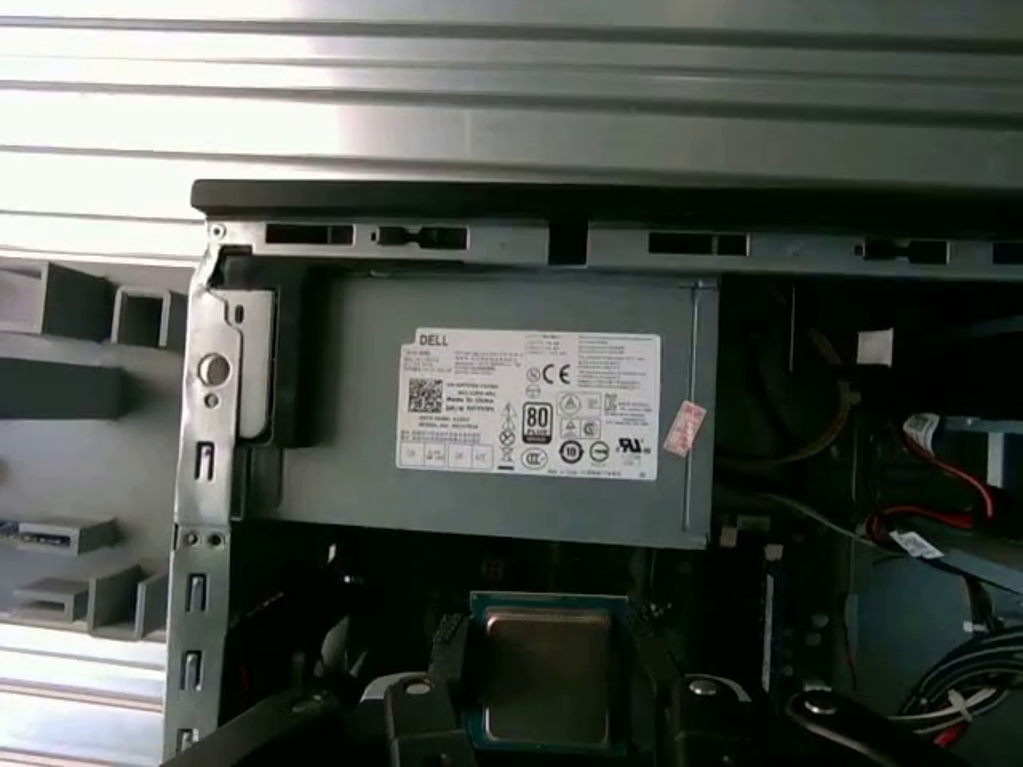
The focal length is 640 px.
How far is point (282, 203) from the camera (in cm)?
18.2
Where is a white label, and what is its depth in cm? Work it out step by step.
Pixel: (537, 403)
Edge pixels: (399, 399), (658, 408)
Size in pixels = sqrt((658 - 399)**2 + (408 - 399)**2) = 259 px
True size ~ 7.7 cm
Distance from the camera = focal length * true size / size in pixels = 640 * 7.7 / 259 = 19.0 cm
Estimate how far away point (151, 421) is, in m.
0.36
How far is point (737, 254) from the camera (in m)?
0.18
